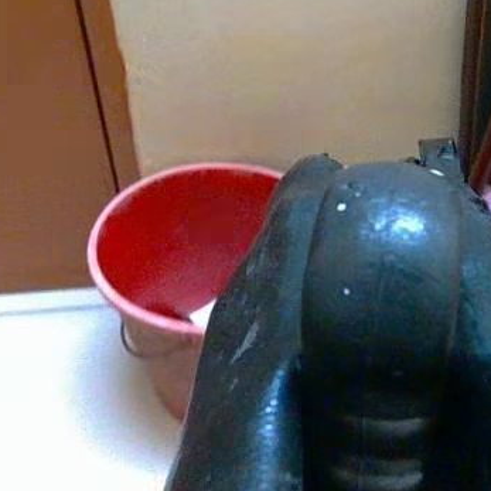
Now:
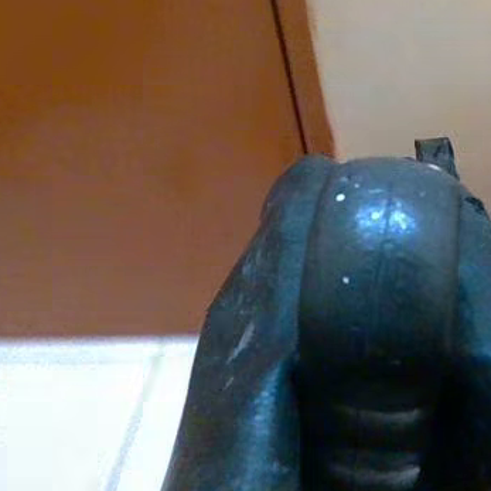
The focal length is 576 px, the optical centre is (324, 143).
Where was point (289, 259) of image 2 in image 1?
on the gripper
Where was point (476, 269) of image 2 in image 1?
on the gripper
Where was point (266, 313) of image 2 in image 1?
on the gripper
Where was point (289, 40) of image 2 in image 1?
out of view
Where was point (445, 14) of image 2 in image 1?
out of view
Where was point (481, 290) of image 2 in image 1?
on the gripper
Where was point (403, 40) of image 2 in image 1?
out of view
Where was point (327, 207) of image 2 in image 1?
on the gripper
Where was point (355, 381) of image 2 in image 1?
on the gripper
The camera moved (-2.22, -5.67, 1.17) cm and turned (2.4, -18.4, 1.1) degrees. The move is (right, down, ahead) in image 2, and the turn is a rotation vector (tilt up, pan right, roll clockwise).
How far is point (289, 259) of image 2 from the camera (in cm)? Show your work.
Same point in image 1: it moves with the camera, so can't triangulate
Depth ≈ 6.6 cm
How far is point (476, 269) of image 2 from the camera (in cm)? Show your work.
Same point in image 1: it moves with the camera, so can't triangulate
Depth ≈ 6.4 cm
